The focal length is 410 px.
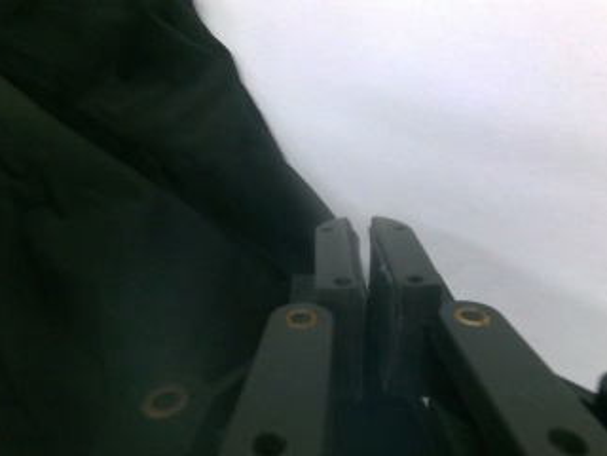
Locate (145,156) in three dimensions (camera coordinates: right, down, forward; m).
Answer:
(-0.055, -0.025, 0.145)

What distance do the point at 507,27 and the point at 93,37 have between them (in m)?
0.17

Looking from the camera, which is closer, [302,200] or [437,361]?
[437,361]

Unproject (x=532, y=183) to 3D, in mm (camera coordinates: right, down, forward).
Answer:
(73, -14, 128)

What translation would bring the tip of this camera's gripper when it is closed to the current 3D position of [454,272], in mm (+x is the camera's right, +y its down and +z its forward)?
(29, 7, 5)

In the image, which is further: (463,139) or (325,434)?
(463,139)

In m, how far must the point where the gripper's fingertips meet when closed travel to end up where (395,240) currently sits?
0.02

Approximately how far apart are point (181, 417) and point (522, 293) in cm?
9.8

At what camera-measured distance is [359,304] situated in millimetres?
75

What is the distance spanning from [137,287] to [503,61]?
0.15 m

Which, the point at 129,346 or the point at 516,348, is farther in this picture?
the point at 129,346

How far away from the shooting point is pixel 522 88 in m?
0.15

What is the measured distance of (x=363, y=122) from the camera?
0.15 metres

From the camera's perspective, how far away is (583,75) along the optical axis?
0.15 meters

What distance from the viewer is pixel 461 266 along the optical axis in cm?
11.8

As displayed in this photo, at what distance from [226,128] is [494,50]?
0.11 metres

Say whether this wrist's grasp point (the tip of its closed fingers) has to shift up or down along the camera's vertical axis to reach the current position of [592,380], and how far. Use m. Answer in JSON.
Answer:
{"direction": "down", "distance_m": 0.032}

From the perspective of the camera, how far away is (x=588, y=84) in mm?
144

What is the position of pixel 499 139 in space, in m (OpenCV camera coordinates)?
(0.067, -0.030, 0.137)

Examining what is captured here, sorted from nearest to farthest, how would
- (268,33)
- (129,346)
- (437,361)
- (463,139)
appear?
(437,361) → (129,346) → (463,139) → (268,33)

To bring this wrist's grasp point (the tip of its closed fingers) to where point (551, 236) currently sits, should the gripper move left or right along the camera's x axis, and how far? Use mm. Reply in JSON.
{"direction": "right", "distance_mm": 59}

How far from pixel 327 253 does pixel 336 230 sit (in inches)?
0.43

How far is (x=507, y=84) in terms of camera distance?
0.15 m

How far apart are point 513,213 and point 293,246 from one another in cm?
6.8

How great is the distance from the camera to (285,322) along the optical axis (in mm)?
69

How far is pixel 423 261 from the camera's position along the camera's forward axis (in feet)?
0.26

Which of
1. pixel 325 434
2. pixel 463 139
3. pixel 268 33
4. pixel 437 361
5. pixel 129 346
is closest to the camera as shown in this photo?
pixel 325 434
